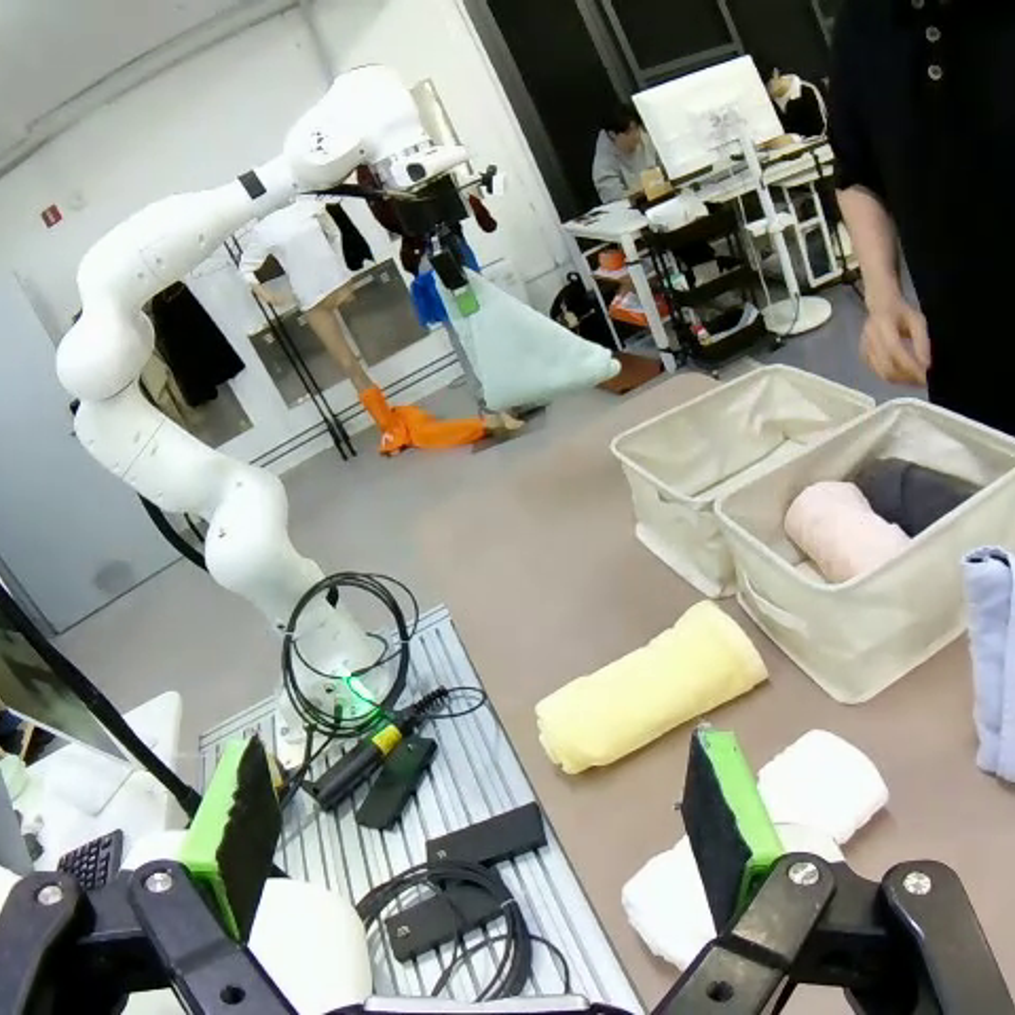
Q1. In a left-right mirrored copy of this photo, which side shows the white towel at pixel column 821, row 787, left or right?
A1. left

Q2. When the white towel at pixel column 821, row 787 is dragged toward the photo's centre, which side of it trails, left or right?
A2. right

